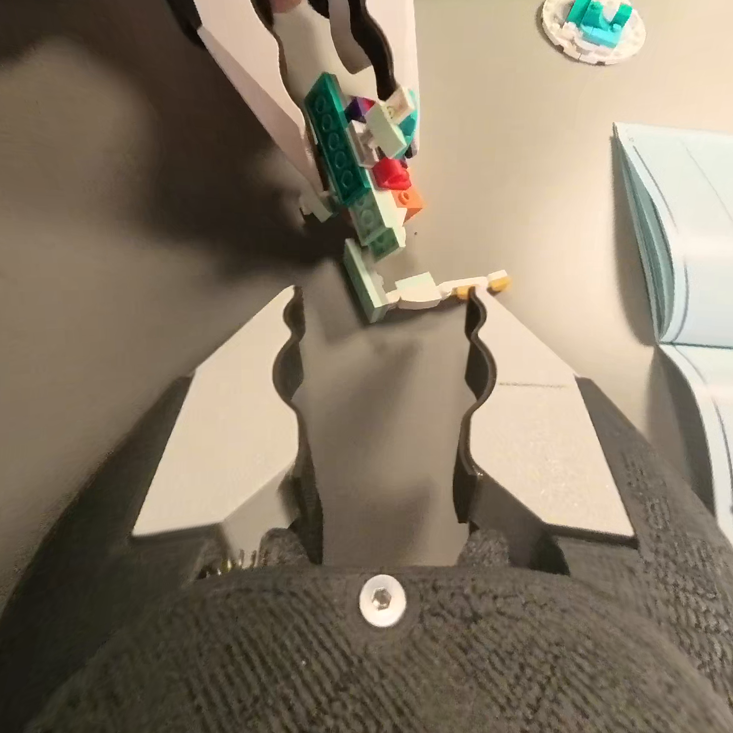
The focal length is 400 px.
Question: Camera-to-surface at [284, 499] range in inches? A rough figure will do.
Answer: ~3 inches.

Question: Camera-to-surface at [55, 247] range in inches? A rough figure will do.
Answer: ~7 inches.

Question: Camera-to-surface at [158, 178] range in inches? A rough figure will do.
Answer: ~7 inches.

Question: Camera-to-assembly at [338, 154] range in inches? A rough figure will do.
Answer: ~6 inches.

